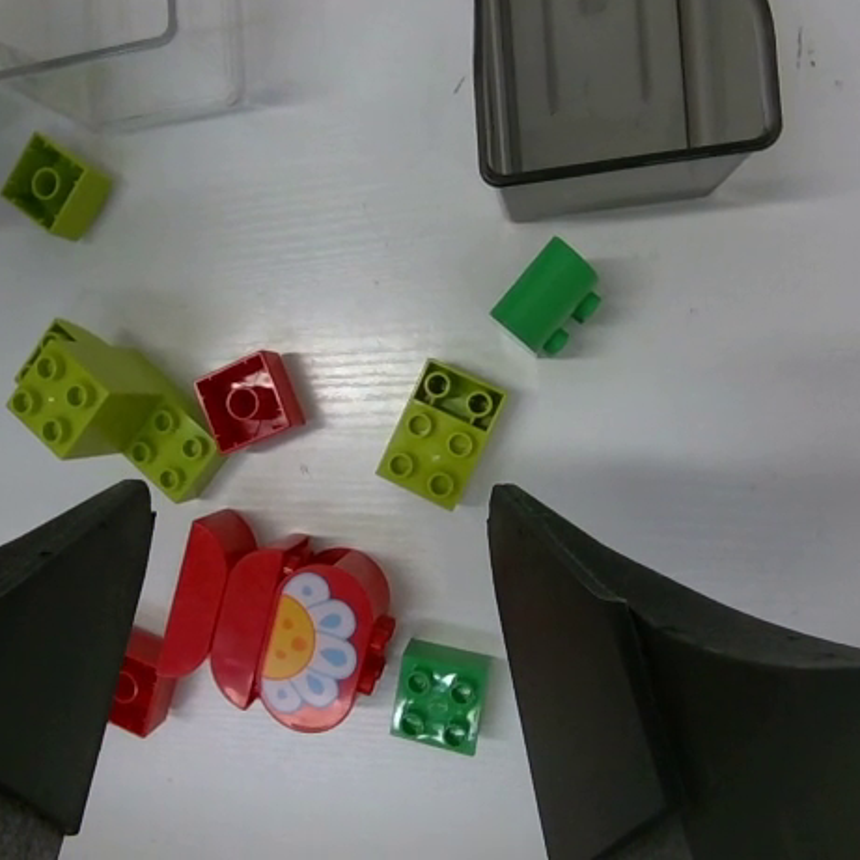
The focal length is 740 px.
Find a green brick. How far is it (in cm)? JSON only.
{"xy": [443, 681], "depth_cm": 26.5}
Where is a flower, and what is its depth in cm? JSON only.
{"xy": [310, 659], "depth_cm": 26.5}
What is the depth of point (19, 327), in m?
0.332
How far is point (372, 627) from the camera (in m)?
0.260
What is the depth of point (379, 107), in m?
0.287
